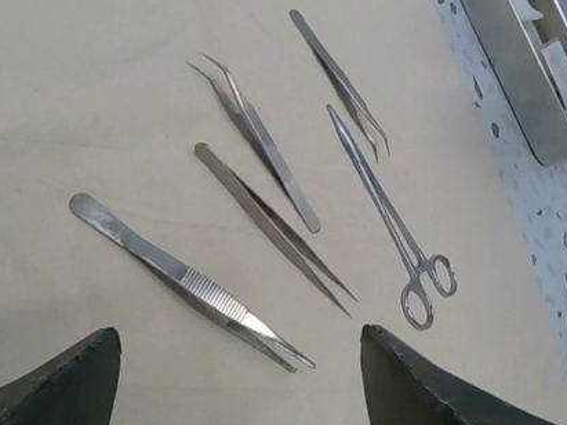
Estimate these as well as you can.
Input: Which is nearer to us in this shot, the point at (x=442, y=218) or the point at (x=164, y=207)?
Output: point at (x=164, y=207)
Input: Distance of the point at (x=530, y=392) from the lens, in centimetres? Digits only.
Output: 41.5
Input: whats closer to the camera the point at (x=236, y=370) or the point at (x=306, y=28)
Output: point at (x=236, y=370)
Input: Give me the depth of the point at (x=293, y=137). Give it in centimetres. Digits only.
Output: 32.8
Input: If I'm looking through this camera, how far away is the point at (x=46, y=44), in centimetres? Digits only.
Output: 23.9
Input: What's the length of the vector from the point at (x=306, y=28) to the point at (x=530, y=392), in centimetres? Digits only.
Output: 32.3
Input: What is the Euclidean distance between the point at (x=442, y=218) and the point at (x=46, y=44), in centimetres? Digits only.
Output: 29.5
